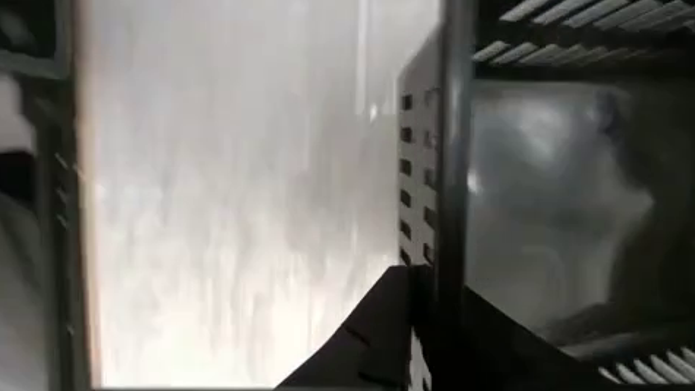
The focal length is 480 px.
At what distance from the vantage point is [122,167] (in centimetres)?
20.4

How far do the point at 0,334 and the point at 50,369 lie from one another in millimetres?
28

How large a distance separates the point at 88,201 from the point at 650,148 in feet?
0.752

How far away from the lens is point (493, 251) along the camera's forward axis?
17.7 cm

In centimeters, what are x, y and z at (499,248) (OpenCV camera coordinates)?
(5.8, 2.0, 17.7)

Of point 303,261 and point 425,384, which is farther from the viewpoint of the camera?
point 303,261

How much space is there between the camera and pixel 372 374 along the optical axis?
5.9 centimetres

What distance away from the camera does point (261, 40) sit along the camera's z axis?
0.193 meters

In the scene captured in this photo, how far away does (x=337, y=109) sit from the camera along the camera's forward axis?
19.2 centimetres

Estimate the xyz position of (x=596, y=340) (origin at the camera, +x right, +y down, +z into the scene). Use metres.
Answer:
(0.101, 0.059, 0.185)

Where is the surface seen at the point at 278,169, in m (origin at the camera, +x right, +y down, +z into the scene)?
(-0.027, -0.011, 0.197)

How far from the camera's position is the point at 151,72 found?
0.652 feet

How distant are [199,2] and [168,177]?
71 millimetres

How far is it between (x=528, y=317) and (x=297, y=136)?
0.381 ft

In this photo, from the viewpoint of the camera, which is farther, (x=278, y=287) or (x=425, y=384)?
(x=278, y=287)

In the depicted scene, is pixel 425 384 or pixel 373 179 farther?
pixel 373 179

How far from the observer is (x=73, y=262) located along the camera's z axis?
20.8cm

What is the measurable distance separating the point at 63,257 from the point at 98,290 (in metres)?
0.020

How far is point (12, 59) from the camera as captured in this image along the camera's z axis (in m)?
0.169

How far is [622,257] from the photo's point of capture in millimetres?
184

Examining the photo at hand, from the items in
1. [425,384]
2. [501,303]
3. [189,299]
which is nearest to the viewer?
[425,384]

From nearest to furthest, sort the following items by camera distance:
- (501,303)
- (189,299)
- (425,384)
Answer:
(425,384) → (501,303) → (189,299)

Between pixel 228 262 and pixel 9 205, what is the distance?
9.5 cm
